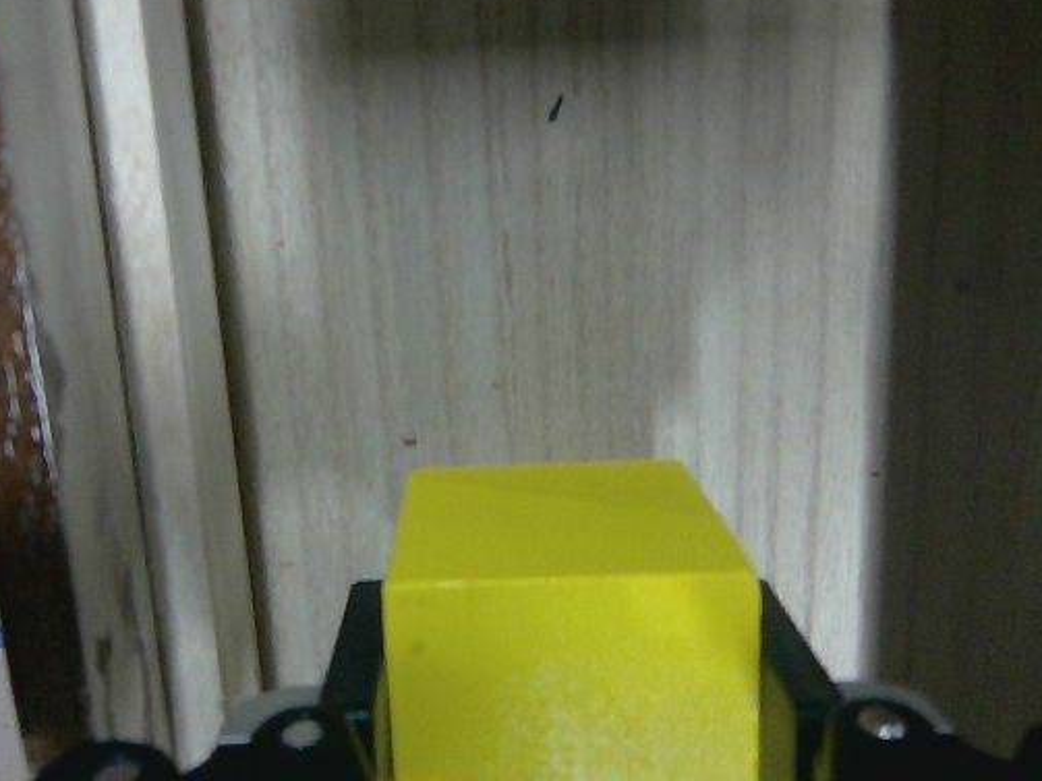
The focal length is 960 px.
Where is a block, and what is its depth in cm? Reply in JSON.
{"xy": [572, 603], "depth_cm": 12.5}
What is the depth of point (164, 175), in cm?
14.4
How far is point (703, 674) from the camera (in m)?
0.126
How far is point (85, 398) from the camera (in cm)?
12.7
